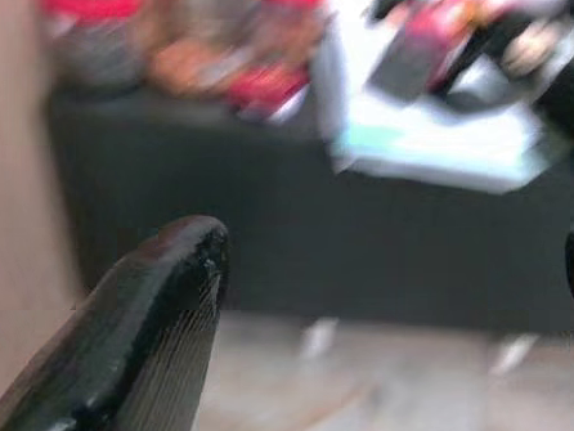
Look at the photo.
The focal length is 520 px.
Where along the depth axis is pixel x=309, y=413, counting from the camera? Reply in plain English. Pixel x=309, y=413 sits about 93.7 centimeters away.
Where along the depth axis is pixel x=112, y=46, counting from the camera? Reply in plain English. Pixel x=112, y=46 sits about 60.0 centimeters away.
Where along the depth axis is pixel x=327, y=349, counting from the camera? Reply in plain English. Pixel x=327, y=349 sits about 104.1 centimeters away.
